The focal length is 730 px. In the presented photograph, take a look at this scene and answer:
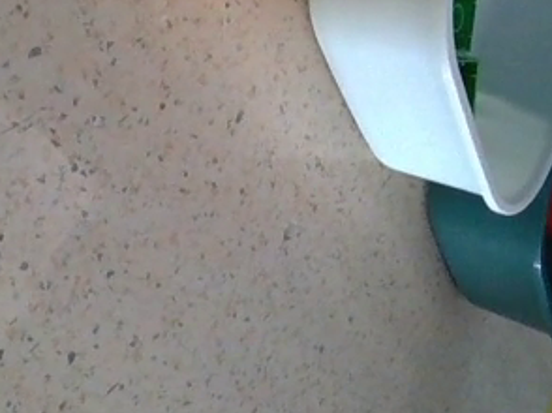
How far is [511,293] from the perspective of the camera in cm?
41.9

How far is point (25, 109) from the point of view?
19.4 centimetres

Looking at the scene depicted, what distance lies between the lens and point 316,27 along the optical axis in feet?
0.944

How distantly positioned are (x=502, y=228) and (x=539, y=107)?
61mm

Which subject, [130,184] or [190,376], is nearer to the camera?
[130,184]

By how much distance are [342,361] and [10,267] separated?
0.705 ft

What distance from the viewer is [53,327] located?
0.718 ft

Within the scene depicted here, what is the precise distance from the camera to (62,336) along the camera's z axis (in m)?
0.223

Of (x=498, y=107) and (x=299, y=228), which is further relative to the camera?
(x=498, y=107)

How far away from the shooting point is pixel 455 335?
496mm

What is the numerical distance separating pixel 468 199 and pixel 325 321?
100 mm

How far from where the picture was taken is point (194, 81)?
0.247 metres

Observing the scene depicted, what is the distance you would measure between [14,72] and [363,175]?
0.202 metres

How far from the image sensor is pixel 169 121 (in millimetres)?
242

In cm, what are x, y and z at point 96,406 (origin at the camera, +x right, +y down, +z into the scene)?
(-6.0, 6.6, 24.2)

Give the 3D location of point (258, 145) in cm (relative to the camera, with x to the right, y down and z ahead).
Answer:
(-0.7, -2.4, 28.4)

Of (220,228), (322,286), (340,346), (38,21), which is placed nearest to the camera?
(38,21)

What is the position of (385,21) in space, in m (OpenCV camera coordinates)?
(0.038, -0.065, 0.260)

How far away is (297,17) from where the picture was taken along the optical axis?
0.945 feet

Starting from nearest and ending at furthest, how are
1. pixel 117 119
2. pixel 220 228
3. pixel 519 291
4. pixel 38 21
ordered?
1. pixel 38 21
2. pixel 117 119
3. pixel 220 228
4. pixel 519 291

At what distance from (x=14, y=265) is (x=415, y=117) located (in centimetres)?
16.4

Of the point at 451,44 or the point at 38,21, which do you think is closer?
the point at 38,21

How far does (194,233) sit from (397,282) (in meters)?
0.176
